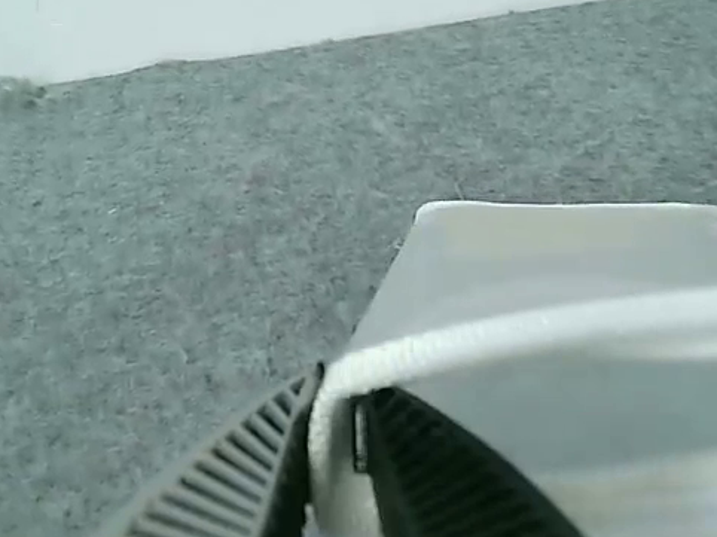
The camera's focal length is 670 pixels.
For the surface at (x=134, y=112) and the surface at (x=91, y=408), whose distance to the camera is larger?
surface at (x=134, y=112)

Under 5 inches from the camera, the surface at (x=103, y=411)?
No.

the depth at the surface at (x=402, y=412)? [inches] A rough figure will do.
5

